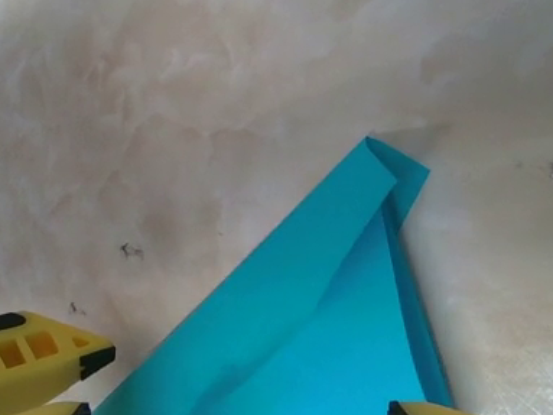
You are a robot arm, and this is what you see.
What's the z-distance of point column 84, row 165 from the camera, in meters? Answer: 0.228 meters
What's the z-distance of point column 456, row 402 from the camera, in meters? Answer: 0.142 meters
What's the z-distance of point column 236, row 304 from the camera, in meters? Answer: 0.183 meters
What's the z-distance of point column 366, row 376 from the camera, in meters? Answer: 0.155 meters
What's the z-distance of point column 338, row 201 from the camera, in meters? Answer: 0.154 meters
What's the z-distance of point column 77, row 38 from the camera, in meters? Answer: 0.219 meters
